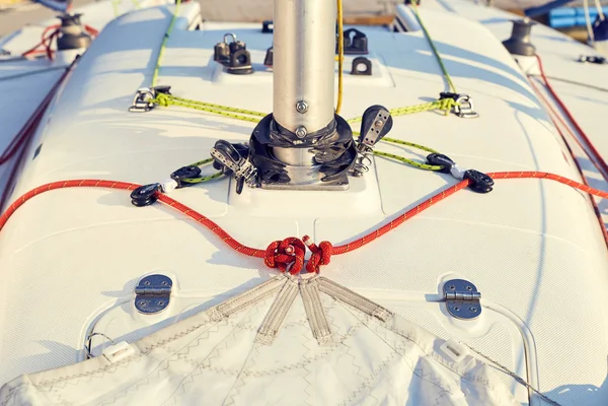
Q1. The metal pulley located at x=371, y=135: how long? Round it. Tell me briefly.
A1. About 0.1 m, I think.

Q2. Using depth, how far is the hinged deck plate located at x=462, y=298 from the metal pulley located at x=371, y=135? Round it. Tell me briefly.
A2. Roughly 0.3 m.

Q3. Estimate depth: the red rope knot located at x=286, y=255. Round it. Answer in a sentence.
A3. It's 1.3 m away.

